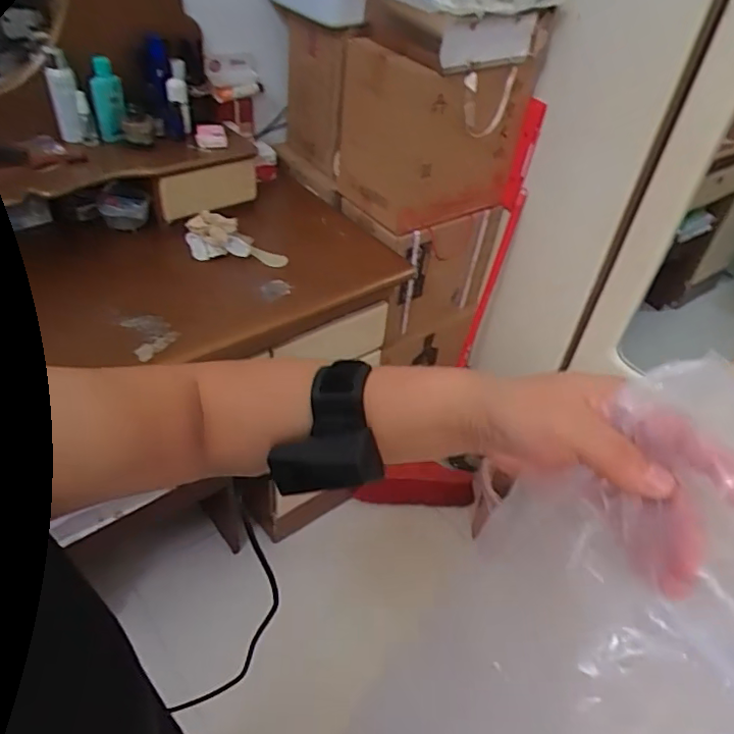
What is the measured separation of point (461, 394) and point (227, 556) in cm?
132.9

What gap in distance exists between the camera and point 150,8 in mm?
1059

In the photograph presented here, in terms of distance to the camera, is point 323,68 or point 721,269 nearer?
point 323,68

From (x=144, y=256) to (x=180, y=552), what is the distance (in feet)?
2.57

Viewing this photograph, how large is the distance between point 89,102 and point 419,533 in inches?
46.00

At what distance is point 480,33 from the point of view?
100.4cm

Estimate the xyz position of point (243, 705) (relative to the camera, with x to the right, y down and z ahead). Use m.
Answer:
(-0.255, 0.697, 1.197)

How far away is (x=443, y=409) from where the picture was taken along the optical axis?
350 mm

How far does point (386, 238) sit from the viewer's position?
4.118 ft

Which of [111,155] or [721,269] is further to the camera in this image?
[721,269]

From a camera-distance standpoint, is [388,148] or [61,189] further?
[388,148]

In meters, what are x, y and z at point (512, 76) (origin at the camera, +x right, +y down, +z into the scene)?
(0.274, -0.547, 1.097)

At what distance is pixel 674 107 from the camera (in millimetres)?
1068

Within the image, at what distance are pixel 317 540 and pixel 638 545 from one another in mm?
1311

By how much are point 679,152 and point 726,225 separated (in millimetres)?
1602

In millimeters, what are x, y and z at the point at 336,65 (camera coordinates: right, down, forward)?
(-61, -607, 1173)

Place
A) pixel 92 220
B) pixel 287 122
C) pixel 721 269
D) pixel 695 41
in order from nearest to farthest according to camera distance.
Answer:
pixel 695 41, pixel 92 220, pixel 287 122, pixel 721 269

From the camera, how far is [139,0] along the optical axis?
1.04 meters

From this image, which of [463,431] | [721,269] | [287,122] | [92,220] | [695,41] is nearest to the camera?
[463,431]

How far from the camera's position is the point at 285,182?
1.36 metres

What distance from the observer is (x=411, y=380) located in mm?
363

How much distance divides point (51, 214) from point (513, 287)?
1.17 metres

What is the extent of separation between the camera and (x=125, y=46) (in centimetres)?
108.4
